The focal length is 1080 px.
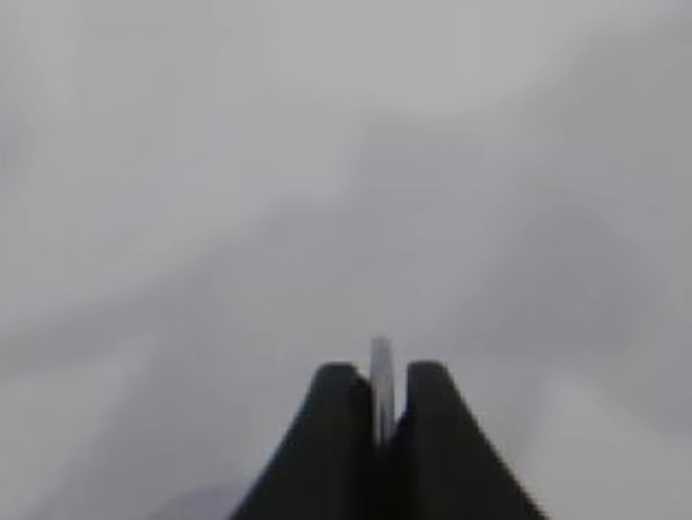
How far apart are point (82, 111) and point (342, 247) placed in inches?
4.16

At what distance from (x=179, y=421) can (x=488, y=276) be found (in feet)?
0.264

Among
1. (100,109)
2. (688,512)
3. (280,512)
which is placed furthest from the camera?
(100,109)

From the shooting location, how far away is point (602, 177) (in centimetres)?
23.7

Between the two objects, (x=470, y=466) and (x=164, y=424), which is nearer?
(x=470, y=466)

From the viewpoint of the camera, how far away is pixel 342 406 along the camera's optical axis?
0.108m

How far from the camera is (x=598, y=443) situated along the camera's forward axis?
0.215 meters

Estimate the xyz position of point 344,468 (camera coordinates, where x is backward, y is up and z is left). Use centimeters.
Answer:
(-9.6, -1.8, 0.0)

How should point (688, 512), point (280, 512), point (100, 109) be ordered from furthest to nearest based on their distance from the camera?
point (100, 109)
point (688, 512)
point (280, 512)

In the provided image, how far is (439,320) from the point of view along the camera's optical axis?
0.784ft

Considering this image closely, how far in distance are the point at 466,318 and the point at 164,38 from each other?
136 millimetres

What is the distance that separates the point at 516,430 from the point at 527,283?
0.032 m

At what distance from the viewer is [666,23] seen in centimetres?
24.6

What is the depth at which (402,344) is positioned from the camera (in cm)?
24.0

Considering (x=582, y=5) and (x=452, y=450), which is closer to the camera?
(x=452, y=450)

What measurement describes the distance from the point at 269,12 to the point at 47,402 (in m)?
0.120

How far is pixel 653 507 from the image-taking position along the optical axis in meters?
0.207

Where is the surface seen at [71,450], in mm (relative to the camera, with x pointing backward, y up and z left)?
(-270, -46, 67)

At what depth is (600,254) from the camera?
23.0 cm

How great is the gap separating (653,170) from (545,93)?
0.112 feet

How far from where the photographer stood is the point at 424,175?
25.5cm

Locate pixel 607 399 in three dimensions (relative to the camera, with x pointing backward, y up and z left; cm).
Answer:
(-21.7, -2.8, -5.3)

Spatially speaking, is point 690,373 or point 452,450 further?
point 690,373
